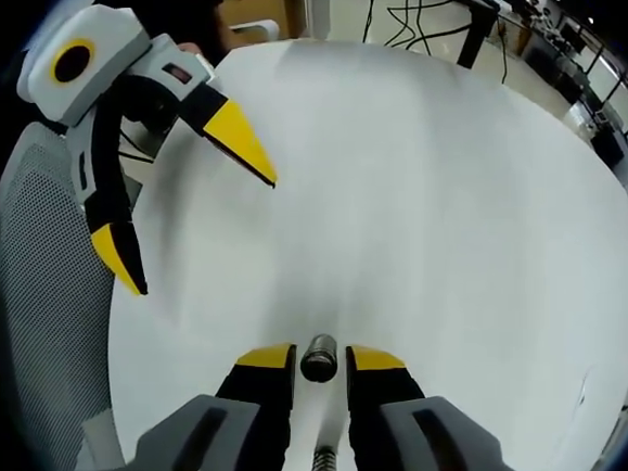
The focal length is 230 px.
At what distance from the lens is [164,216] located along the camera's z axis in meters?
0.177

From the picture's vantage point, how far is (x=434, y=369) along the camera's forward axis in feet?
0.405

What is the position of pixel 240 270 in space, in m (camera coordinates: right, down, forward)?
(-0.052, 0.025, 0.156)

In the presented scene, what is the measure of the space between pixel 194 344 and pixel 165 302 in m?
0.043

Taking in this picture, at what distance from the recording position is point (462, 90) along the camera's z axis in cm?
21.2

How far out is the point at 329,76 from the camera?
22.1cm

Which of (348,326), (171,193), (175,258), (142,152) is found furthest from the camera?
(142,152)

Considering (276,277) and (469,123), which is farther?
(469,123)

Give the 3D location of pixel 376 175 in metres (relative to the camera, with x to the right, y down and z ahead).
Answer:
(0.050, -0.048, 0.173)

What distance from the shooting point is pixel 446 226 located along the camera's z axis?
15.6 centimetres

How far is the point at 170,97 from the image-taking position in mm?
91

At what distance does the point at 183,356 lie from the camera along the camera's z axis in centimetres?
13.7

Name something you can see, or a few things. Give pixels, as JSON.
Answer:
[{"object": "mesh chair", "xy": [48, 296]}]

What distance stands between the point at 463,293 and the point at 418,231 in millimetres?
59

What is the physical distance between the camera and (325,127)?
0.633 ft

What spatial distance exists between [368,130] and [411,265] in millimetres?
124

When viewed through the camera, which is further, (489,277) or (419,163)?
(419,163)

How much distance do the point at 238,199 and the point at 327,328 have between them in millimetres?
118
